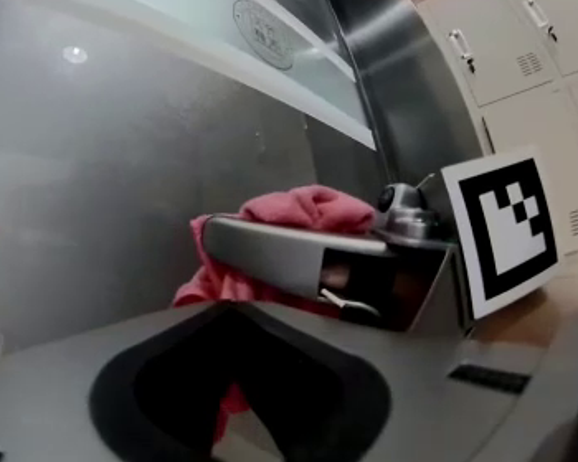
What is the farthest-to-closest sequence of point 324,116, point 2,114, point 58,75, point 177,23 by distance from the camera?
point 324,116 > point 177,23 > point 58,75 > point 2,114

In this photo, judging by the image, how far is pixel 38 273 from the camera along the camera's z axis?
0.287 feet

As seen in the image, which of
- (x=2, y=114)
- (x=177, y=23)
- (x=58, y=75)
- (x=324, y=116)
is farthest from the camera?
(x=324, y=116)

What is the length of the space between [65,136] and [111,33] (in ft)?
0.32

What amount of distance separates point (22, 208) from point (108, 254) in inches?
2.18

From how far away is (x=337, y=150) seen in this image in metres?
0.39

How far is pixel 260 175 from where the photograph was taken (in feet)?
0.78

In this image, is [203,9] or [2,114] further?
[203,9]

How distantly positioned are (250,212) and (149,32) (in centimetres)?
17.9

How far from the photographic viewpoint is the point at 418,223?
0.11 m

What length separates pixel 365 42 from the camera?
0.60 metres

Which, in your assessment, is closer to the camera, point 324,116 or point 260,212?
point 260,212

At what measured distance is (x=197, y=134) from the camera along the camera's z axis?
0.585 ft

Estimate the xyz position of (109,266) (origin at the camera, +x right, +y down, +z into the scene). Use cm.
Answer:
(-10.0, 2.5, 12.0)

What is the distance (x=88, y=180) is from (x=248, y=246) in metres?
0.10

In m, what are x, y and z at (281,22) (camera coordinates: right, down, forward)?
(0.008, -0.347, 0.335)

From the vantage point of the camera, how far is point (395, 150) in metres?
0.61

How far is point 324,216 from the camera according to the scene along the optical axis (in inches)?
5.46

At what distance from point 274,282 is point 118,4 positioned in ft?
0.80

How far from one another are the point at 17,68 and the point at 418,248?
0.23 meters

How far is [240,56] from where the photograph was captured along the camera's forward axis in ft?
0.77

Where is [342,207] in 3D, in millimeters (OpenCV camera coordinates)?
(30, -13, 142)
